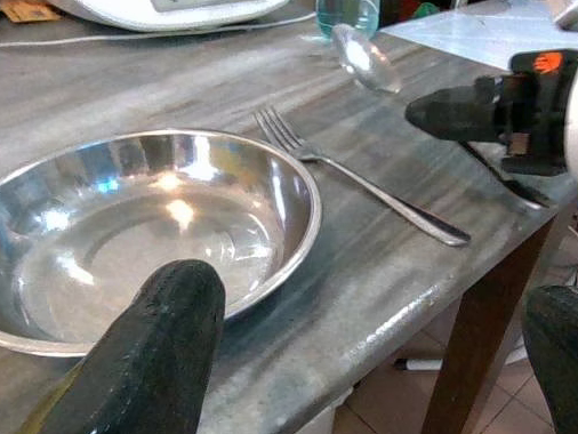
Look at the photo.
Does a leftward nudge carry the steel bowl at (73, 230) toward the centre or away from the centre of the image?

away from the centre

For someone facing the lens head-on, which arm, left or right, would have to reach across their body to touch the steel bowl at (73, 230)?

left

